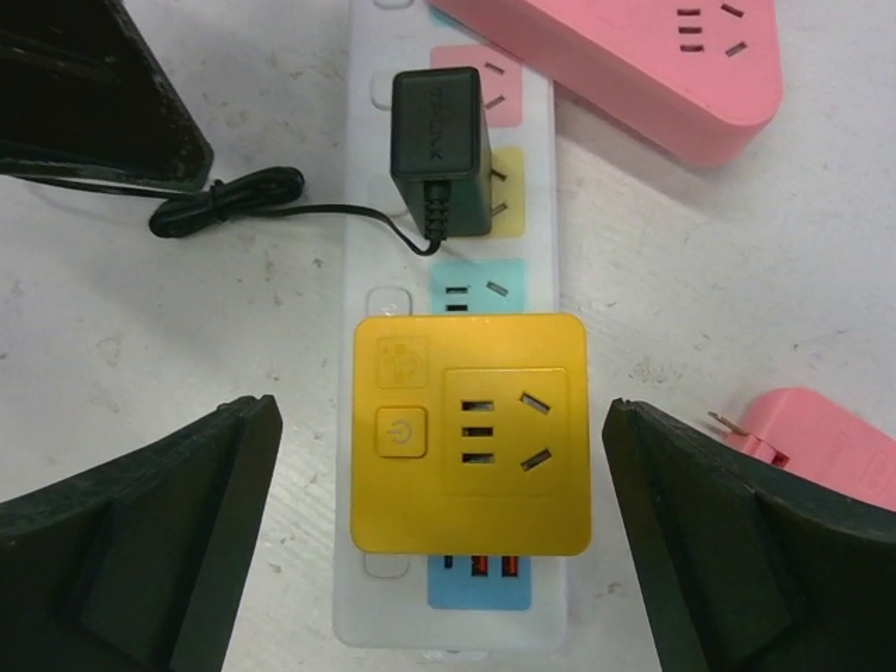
Query: A person facing the same way as the camera: which side of the bare teal outlet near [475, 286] is the pink plug near [795, 433] on for them, left or right?
Result: right
Query: To close the sideways distance to the pink plug near [795, 433], should the arm shift left or right as seen by the wrist camera?
Result: right
Query: With y measured upward from the image's bottom edge, is the y of the black adapter less than the y of the yellow plug near [471, 381]?
Result: no
